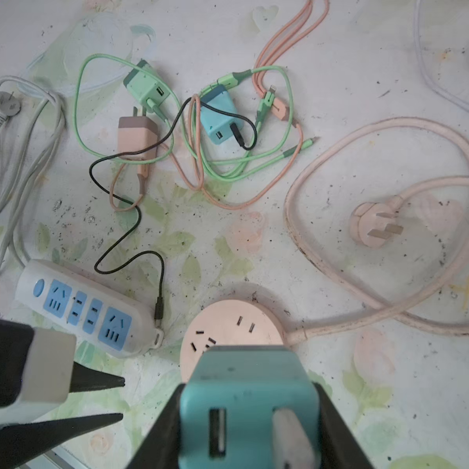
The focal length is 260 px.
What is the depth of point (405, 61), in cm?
26.4
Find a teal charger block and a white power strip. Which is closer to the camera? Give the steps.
Teal charger block: at (245, 382), depth ≈ 7.8 cm
White power strip: at (106, 318), depth ≈ 27.8 cm
Depths: 7.8 < 27.8
Closer to the camera: teal charger block
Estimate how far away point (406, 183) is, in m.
0.243
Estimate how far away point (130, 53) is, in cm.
38.3
